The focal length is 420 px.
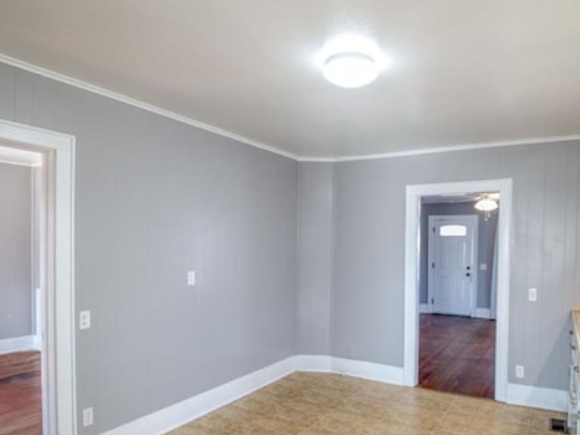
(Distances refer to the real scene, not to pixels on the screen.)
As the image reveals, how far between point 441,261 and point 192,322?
6781 millimetres

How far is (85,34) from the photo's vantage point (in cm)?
228

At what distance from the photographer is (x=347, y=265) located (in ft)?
15.9

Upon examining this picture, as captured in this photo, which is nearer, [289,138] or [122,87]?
[122,87]

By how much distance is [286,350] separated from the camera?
4.80 m

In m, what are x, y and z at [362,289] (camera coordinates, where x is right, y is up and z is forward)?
(0.84, -0.83, 4.74)

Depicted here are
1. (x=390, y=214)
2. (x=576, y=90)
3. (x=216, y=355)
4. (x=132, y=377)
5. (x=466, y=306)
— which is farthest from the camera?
(x=466, y=306)

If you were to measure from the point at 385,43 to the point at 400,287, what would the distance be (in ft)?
9.58

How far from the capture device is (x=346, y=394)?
4108 mm

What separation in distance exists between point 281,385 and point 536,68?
3670 mm

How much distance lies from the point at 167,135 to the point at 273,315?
7.16 ft

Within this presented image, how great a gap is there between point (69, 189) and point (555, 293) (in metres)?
4.02

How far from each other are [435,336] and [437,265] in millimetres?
2532

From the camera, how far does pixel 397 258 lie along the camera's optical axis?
4533 millimetres

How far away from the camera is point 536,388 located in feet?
11.9

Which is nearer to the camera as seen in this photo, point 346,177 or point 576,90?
point 576,90

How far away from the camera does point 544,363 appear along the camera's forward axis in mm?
3635

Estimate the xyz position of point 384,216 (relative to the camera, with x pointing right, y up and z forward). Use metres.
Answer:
(1.06, 0.00, 4.65)

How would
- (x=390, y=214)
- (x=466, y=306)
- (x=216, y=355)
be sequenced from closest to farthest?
(x=216, y=355) → (x=390, y=214) → (x=466, y=306)

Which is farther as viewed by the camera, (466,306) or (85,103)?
(466,306)

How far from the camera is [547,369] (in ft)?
11.9

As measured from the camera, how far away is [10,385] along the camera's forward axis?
4.70 metres

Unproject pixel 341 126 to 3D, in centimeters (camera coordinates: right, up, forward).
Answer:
(47, 77, 373)
